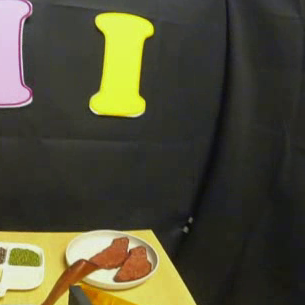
the spot at (3, 73) depth estimate: 69 centimetres
greater camera distance (the spot at (66, 11), the spot at (143, 144)): The spot at (143, 144)
measured depth of the spot at (102, 75): 80 centimetres
d(the spot at (54, 152), the spot at (173, 44)): 47 centimetres
sensor-to-spot at (54, 152) distance: 80 centimetres
Euclidean the spot at (102, 75)–the spot at (143, 144): 24 centimetres
the spot at (95, 40) distance from viewpoint: 76 centimetres
